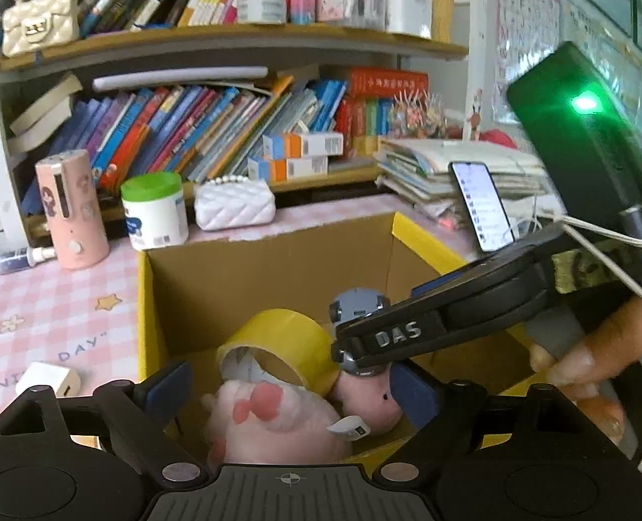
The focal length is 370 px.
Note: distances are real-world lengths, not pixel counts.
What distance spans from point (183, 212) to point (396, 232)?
0.324 metres

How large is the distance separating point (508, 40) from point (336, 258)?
4.323ft

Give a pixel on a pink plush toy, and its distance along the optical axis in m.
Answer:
(271,418), 0.181 m

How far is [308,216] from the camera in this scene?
63.8 cm

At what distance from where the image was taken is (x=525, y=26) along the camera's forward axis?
109.8cm

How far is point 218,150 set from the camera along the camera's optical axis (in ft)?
2.168

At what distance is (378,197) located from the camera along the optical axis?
0.744 m

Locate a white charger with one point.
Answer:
[51,378]

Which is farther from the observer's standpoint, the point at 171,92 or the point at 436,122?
the point at 436,122

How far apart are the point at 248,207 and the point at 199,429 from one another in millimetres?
373

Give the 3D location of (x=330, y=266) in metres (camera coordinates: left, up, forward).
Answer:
(-0.009, -0.006, 0.355)

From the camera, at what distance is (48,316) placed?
1.211ft

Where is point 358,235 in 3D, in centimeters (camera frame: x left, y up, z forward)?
(-3.6, 2.4, 35.3)

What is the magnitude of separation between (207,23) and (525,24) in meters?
1.264

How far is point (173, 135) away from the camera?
23.90 inches

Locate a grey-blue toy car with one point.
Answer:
[358, 308]

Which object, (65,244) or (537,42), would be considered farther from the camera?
(537,42)

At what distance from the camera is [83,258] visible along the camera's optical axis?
46.1cm

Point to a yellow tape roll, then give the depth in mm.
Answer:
(286,343), 243 mm

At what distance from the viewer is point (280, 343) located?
0.243 meters

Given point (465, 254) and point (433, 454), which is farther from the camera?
point (465, 254)
